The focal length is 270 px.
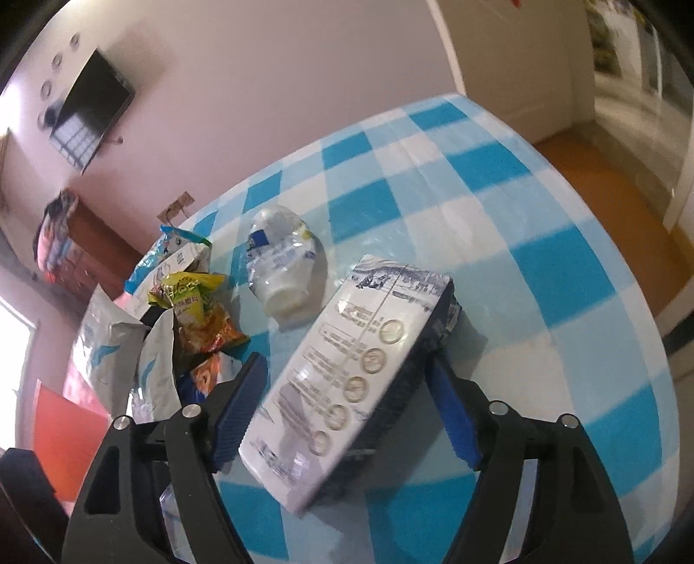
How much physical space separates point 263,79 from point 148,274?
3.777 ft

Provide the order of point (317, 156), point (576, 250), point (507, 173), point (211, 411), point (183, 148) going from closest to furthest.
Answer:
1. point (211, 411)
2. point (576, 250)
3. point (507, 173)
4. point (317, 156)
5. point (183, 148)

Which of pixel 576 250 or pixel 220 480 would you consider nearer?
pixel 576 250

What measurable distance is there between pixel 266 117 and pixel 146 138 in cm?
71.1

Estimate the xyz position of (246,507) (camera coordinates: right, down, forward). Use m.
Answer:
(-0.070, 0.150, 0.126)

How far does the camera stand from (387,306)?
0.376 ft

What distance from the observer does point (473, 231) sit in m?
0.161

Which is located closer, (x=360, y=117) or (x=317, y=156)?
(x=317, y=156)

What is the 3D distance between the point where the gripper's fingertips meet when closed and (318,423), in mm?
36

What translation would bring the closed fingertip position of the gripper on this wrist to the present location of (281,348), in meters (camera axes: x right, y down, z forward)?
(-0.048, 0.006, 0.050)

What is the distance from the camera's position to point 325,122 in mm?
1123

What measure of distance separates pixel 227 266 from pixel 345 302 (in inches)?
7.13

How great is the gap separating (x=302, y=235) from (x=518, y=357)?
169 millimetres

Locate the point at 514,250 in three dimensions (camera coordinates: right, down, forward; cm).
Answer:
(10.2, -2.3, 14.2)

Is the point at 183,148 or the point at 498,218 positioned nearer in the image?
the point at 498,218

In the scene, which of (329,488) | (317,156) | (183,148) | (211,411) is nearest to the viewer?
(211,411)

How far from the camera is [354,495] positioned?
0.367 feet

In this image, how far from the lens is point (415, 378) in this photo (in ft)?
0.381

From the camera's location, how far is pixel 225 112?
0.992m

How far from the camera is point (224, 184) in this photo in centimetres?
135.5

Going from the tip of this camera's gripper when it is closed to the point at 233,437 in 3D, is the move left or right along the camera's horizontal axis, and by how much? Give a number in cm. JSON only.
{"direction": "left", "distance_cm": 4.1}

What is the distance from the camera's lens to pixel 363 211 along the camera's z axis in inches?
8.34

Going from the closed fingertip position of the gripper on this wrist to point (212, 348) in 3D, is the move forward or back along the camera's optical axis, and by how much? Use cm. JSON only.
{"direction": "forward", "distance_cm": 5.0}

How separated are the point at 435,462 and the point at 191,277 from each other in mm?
213

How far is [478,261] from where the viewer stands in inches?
5.91

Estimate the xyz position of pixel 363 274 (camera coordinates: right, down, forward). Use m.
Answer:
(0.007, -0.007, 0.133)

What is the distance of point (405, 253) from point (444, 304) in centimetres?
7.2
